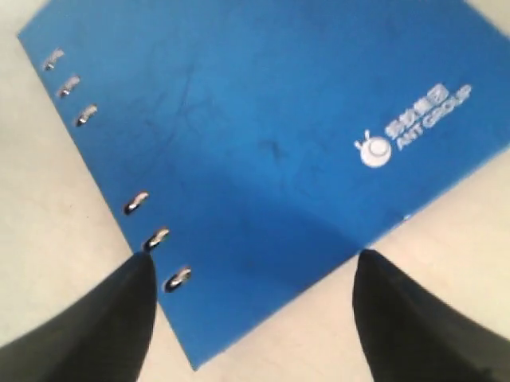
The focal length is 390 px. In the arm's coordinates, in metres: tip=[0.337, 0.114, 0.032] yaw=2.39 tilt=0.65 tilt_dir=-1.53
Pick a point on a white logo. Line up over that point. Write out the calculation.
White logo: pixel (374, 150)
Going straight down, the gripper lands at: (279, 268)
Offset right in the picture ≈ 0.033 m
Offset up in the picture ≈ 0.041 m
Picture right, in the arm's axes = (cos(yaw), sin(yaw)) = (cos(2.39), sin(2.39)) = (-0.731, 0.683)
Picture up, in the arm's axes = (-sin(yaw), cos(yaw)) = (-0.683, -0.731)
Move = offset right × picture right + offset up × picture up = 0.033 × (-0.731, 0.683) + 0.041 × (-0.683, -0.731) = (-0.052, -0.007) m
New position = tip + move = (0.337, 0.114) + (-0.052, -0.007) = (0.285, 0.107) m
Distance to move = √((-0.052)² + (-0.007)²) = 0.052 m
Lined up before moving (within 0.02 m)? 0.052 ≥ 0.02, so no
